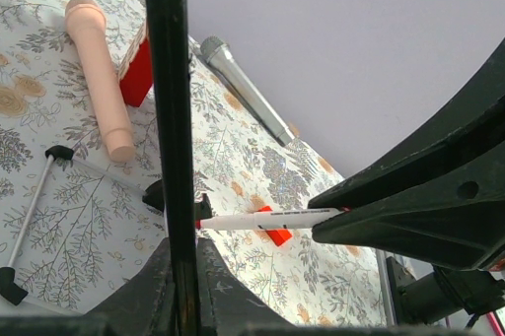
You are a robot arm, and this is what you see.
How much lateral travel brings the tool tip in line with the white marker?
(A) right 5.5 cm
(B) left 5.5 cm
A
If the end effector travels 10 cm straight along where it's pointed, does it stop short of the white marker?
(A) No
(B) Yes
A
